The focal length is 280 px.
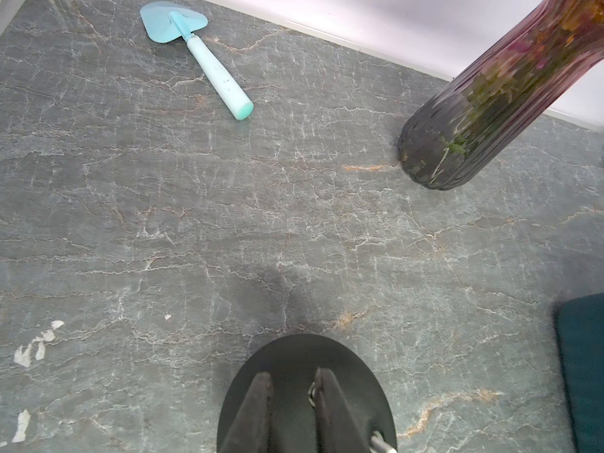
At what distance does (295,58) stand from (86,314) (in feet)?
1.218

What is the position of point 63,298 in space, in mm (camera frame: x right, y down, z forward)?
(-205, 58, 231)

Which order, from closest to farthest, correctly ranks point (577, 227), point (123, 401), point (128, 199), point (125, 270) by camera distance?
1. point (123, 401)
2. point (125, 270)
3. point (128, 199)
4. point (577, 227)

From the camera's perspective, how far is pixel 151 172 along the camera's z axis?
28.7cm

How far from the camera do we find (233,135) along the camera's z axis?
1.069 ft

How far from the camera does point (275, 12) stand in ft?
1.345

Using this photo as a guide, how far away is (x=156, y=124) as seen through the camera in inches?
12.04

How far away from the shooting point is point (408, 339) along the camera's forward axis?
29.9 cm

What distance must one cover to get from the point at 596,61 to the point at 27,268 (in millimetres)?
482

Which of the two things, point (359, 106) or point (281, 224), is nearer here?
point (281, 224)

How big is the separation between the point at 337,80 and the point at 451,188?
0.667 feet

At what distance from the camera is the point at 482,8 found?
0.403 meters

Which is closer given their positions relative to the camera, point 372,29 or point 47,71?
point 47,71

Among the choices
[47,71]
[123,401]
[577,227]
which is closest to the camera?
[123,401]

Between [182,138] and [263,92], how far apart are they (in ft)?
0.390

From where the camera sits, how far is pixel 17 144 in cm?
26.1

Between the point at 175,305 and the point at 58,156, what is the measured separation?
0.183m

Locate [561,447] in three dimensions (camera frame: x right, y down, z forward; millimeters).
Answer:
(268, 215, 304)

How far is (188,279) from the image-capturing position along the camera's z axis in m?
0.262

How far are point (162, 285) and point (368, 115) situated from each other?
32.0 cm

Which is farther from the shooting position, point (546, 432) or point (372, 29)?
point (372, 29)

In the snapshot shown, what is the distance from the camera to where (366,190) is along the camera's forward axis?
34.8 centimetres

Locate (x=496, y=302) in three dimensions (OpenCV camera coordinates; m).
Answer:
(0.227, 0.083, 0.342)
